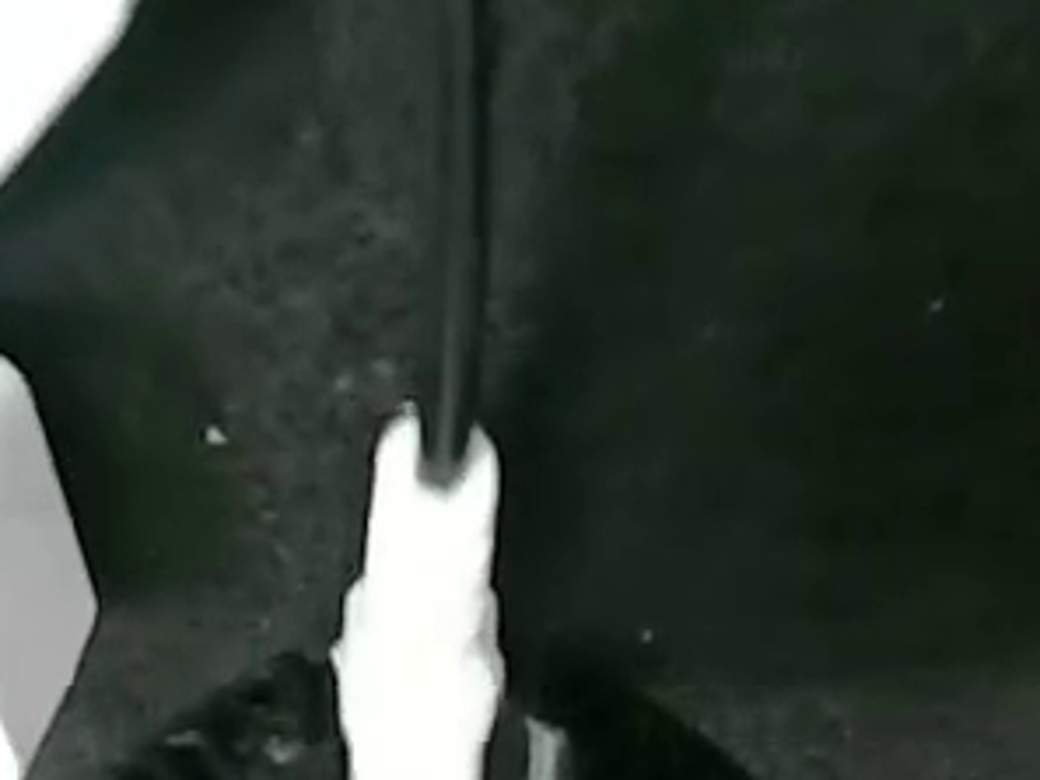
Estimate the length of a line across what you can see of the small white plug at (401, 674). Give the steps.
Physical size ≈ 1.3 cm
Edges: (334, 673), (506, 676)
Size in pixels = √((506 − 334)² + (676 − 673)²) = 172 px
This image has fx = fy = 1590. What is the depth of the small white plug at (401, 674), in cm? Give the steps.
Depth = focal length × physical size ÷ size in pixels = 1590 × 1.3 ÷ 172 = 12.0 cm
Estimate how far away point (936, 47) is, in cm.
9.1
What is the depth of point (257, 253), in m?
0.104
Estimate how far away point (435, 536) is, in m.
0.110
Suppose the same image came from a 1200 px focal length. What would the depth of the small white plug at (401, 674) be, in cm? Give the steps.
Depth = focal length × physical size ÷ size in pixels = 1200 × 1.3 ÷ 172 = 9.1 cm
